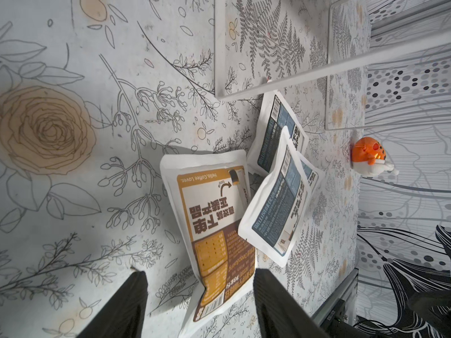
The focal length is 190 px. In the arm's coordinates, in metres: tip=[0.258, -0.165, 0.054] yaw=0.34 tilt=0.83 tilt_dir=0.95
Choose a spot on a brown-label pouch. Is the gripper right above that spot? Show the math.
Brown-label pouch: at (214, 194)
Where the gripper would land: (152, 247)
Offset right in the picture ≈ 0.038 m
Offset up in the picture ≈ 0.032 m
Picture right, in the arm's axes = (cos(yaw), sin(yaw)) = (cos(0.34), sin(0.34)) = (0.943, 0.333)
Picture up, in the arm's axes = (-sin(yaw), cos(yaw)) = (-0.333, 0.943)
Move = offset right × picture right + offset up × picture up = 0.038 × (0.943, 0.333) + 0.032 × (-0.333, 0.943) = (0.025, 0.043) m
New position = tip + move = (0.258, -0.165) + (0.025, 0.043) = (0.283, -0.122) m
Length of the move = √(0.025² + 0.043²) = 0.050 m
Lined up (within 0.02 m)? 0.050 ≥ 0.02, so no
